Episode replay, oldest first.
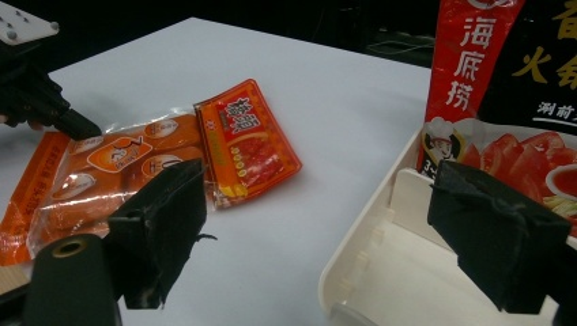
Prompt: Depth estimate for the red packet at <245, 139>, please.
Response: 11.8 inches

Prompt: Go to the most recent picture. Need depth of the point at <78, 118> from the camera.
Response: 12.9 inches

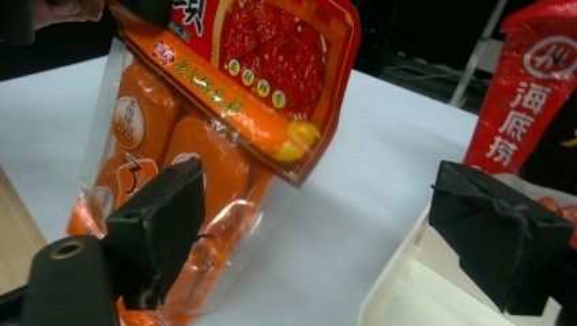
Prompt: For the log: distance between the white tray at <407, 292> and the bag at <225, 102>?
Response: 7.7 inches

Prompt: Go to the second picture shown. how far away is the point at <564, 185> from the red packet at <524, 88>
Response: 2.6 inches

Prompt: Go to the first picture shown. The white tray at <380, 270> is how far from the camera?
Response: 8.4 inches

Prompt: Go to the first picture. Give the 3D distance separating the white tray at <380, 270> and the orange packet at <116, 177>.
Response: 9.7 inches

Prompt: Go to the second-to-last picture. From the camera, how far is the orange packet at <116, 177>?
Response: 10.9 inches

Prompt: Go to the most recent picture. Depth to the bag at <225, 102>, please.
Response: 6.6 inches

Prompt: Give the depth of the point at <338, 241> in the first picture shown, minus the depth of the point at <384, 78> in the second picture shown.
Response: -66.3 inches

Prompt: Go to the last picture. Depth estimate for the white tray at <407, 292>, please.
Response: 9.0 inches

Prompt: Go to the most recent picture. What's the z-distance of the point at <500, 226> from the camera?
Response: 2.6 inches

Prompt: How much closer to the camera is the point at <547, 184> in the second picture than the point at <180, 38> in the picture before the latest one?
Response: 16.0 inches

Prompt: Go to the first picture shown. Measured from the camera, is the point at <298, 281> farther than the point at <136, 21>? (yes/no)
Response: no

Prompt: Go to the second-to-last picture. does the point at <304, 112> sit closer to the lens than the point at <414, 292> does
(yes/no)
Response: no

